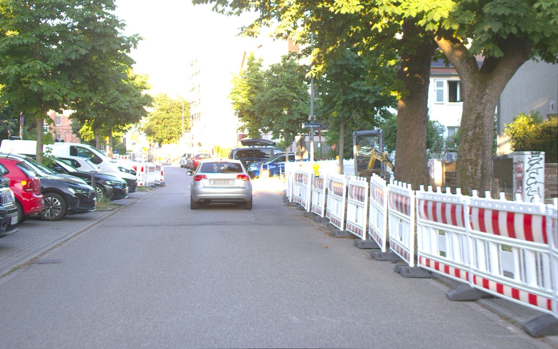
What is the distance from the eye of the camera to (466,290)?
424 inches

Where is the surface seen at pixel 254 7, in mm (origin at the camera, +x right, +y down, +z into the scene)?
(-534, -3840, 23624)

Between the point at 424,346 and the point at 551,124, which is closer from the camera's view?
the point at 424,346

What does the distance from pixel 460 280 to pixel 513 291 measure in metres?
2.32

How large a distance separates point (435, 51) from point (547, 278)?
16.4 meters

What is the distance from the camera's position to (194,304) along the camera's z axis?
32.7ft

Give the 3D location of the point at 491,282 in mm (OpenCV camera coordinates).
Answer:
(2228, 1146, 10329)

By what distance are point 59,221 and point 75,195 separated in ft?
3.50

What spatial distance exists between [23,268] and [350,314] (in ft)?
18.6

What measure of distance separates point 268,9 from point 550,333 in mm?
17849

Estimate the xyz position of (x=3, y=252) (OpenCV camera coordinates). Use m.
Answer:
(-4.15, 1.23, 15.10)

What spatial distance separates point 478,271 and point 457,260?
34.2 inches

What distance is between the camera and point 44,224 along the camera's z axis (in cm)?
2085

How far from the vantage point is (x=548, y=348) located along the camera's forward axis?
813 cm

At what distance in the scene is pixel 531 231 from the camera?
923 centimetres

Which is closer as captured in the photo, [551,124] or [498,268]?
[498,268]

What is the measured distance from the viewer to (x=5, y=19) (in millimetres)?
26816

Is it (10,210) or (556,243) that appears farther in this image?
(10,210)

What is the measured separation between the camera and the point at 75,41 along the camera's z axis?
2751cm

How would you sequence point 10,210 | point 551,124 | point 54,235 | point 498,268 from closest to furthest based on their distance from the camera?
point 498,268 → point 10,210 → point 54,235 → point 551,124

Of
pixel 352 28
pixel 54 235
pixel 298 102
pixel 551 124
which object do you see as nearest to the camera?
pixel 54 235

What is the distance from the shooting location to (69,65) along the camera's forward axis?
2936cm

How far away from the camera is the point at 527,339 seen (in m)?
8.52
